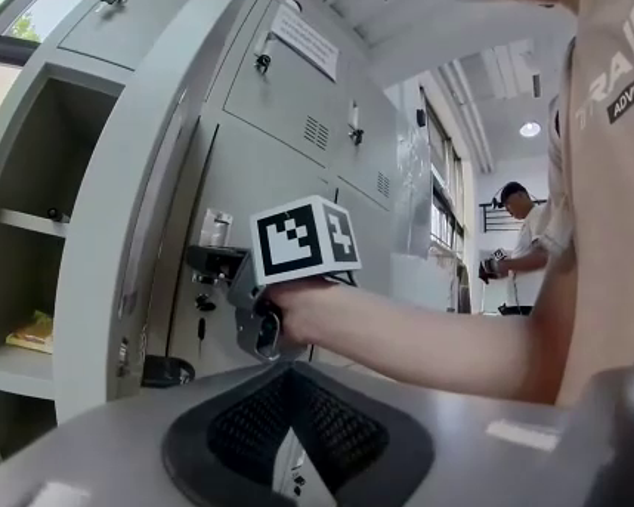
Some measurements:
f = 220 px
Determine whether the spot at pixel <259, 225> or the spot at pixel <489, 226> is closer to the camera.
spot at pixel <259, 225>
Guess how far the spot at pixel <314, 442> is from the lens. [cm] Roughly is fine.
8
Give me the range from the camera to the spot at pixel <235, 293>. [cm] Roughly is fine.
19
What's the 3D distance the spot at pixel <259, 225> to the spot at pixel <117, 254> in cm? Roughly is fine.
13
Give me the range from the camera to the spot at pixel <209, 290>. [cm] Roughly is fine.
30
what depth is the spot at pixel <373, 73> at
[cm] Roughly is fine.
137
